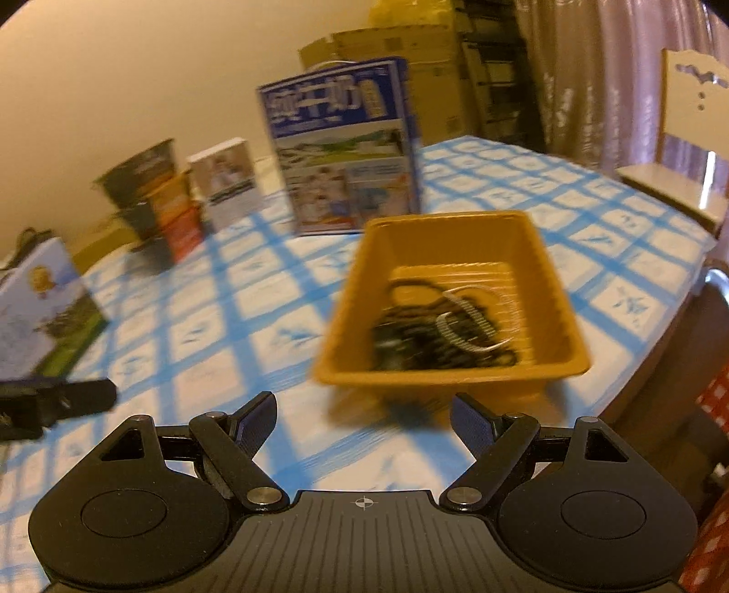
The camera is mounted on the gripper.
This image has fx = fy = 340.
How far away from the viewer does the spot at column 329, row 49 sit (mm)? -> Roughly 686 millimeters.
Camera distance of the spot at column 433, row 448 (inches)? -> Roughly 10.0 inches.
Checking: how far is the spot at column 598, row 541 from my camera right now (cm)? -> Roughly 3.7 centimeters.
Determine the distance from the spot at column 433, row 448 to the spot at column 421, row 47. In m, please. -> Roughly 1.006 meters.
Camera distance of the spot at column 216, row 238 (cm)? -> Roughly 68.7 centimeters.
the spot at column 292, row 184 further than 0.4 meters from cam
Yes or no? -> Yes.
